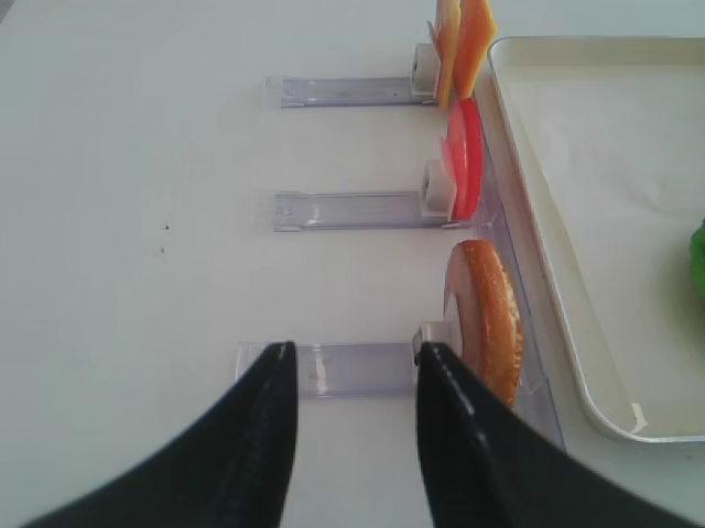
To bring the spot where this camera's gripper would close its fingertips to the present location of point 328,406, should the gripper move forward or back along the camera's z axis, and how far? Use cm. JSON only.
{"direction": "forward", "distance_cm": 20.9}

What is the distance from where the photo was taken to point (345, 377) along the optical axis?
13.33 inches

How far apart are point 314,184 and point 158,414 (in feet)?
0.674

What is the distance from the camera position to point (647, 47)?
49.4cm

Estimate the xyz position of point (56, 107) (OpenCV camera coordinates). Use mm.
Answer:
(-274, -122, 503)

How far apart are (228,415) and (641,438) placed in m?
0.282

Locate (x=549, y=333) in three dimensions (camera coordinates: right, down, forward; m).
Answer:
(0.124, 0.060, 0.344)

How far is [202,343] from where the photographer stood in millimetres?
359

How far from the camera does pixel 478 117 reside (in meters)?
0.356

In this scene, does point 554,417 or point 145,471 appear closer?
point 145,471

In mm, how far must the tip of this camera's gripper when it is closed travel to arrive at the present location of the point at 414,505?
208

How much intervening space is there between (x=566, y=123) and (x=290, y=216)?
0.248 m

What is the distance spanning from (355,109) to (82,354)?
29.6 cm

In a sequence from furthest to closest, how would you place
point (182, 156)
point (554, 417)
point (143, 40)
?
1. point (143, 40)
2. point (182, 156)
3. point (554, 417)

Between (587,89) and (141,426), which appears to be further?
(587,89)

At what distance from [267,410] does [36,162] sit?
466mm

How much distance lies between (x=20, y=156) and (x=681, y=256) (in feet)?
1.731

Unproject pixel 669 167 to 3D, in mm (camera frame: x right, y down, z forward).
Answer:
(246, -56, 425)

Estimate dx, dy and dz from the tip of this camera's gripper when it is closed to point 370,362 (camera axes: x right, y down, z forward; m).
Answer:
(0.010, 0.051, 0.222)

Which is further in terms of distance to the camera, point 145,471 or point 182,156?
point 182,156

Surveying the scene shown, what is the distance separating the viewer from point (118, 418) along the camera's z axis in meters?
0.334

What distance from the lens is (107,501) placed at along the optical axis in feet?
0.201

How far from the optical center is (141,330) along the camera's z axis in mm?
367

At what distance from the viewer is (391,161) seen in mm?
452

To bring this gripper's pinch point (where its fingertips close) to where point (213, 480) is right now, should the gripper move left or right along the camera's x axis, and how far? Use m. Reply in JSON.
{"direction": "left", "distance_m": 0.018}

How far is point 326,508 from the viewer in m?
0.294

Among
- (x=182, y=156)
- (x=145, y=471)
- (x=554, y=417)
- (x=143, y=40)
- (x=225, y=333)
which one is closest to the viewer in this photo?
(x=145, y=471)
